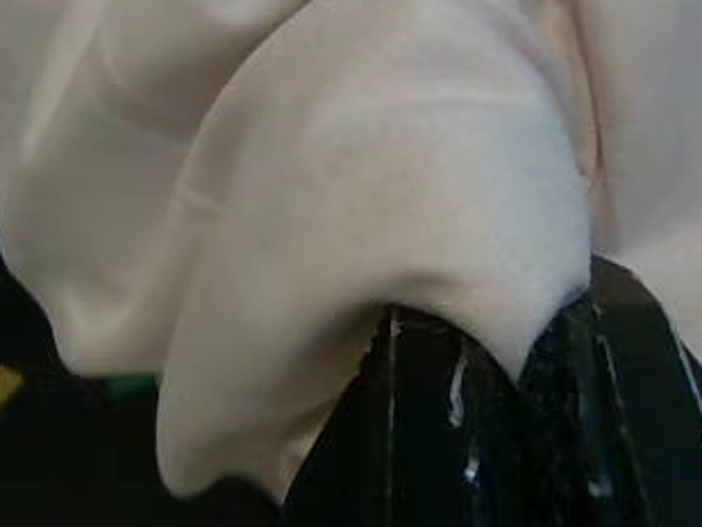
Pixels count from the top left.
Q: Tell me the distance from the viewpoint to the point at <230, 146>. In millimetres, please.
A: 108 millimetres
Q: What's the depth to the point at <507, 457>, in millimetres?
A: 69 millimetres
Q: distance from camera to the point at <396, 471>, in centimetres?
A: 6.7 centimetres
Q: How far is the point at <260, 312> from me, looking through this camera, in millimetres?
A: 93 millimetres
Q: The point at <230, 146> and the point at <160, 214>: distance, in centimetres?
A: 3.5 centimetres
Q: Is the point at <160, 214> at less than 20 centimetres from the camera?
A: yes
